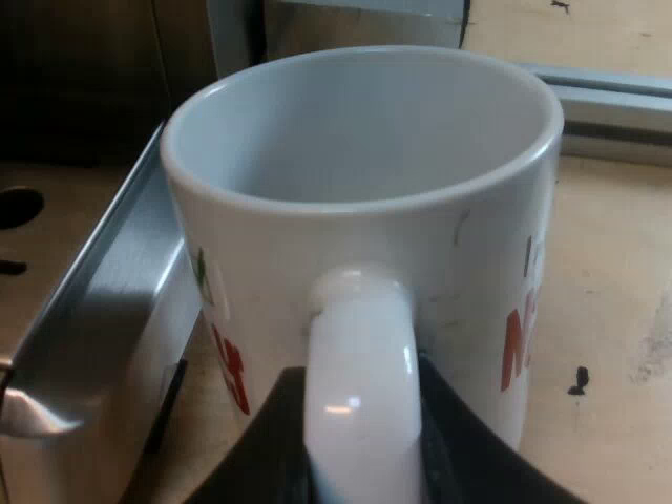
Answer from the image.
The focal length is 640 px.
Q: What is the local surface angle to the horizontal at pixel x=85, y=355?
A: 13°.
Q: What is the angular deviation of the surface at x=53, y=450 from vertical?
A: 19°.
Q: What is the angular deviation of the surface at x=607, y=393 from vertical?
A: 90°.
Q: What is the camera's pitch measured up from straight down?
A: 44°.
